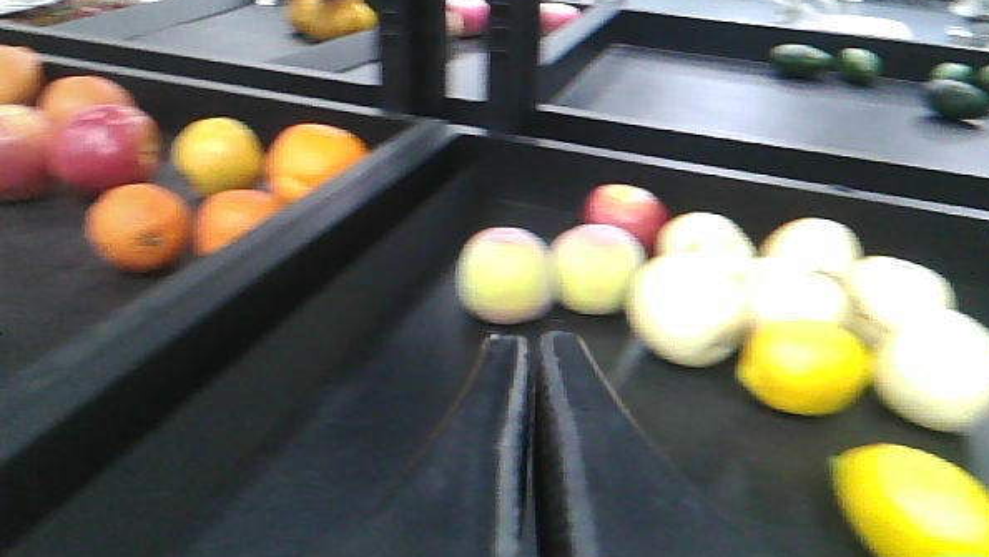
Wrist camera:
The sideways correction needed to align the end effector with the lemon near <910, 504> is 7.9 inches right.
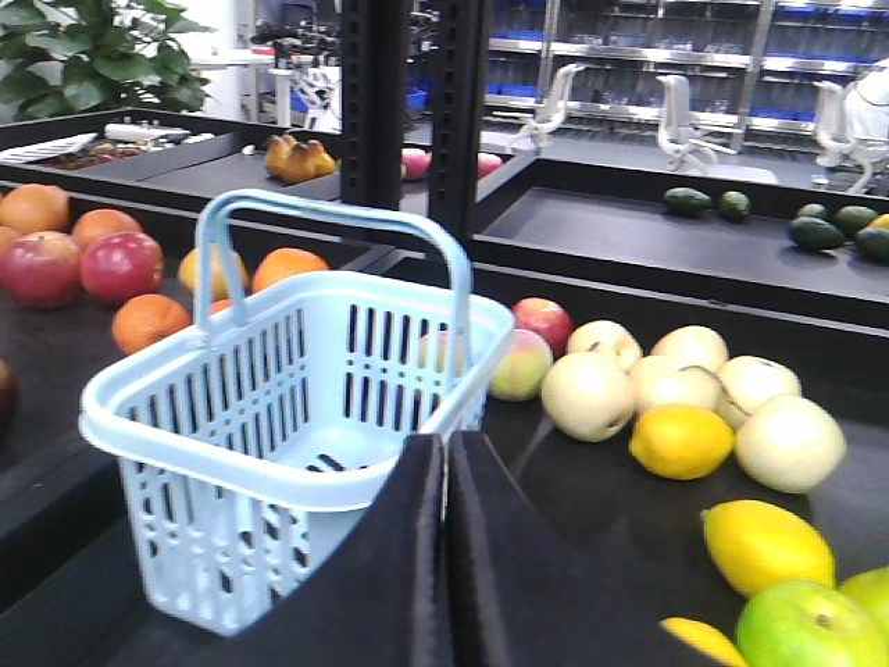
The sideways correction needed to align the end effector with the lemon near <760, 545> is 8.4 inches right.
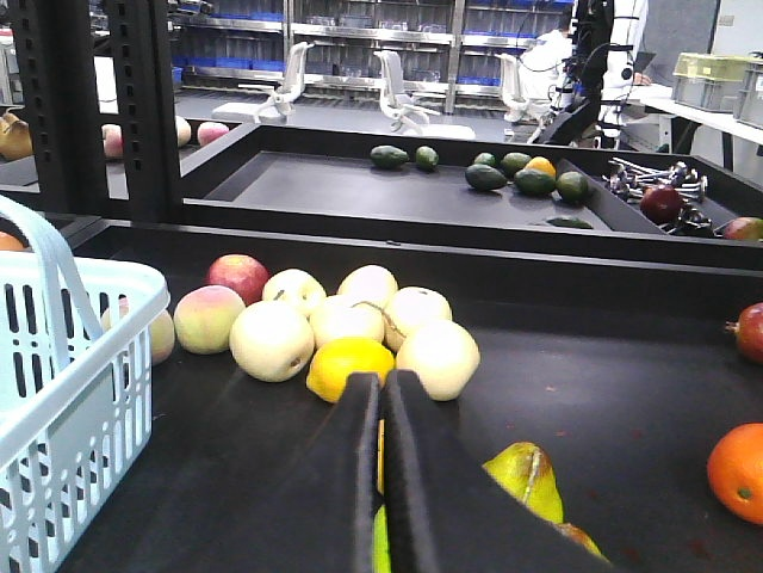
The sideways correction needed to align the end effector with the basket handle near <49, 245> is 7.2 inches left.
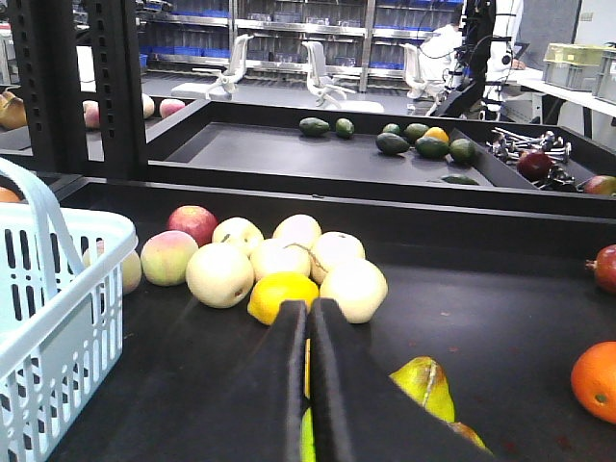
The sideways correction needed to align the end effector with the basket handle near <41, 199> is 7.1 inches left.
